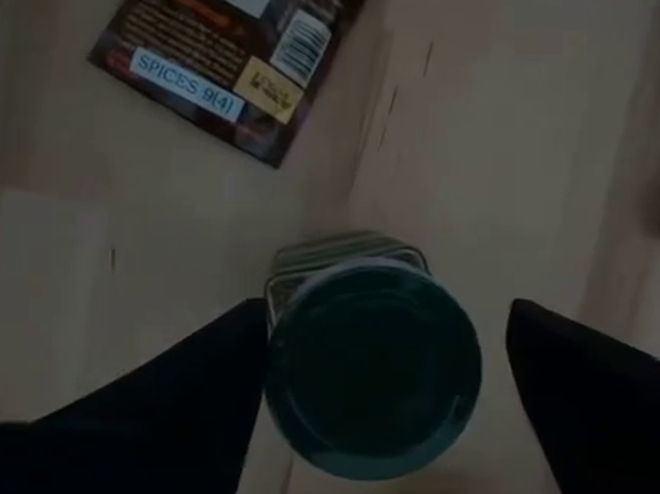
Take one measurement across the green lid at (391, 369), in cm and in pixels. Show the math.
Real size ≈ 4.3 cm
Opposite edges: (271, 369), (479, 369)
Apparent size = 479 − 271 = 208 px
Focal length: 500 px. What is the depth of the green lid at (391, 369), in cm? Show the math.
Distance from the camera = focal length × real size / apparent size = 500 × 4.3 / 208 = 10.3 cm
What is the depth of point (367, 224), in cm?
20.7
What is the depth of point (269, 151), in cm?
19.8
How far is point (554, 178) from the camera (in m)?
0.214
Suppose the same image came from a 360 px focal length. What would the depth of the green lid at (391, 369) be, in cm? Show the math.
Distance from the camera = focal length × real size / apparent size = 360 × 4.3 / 208 = 7.4 cm
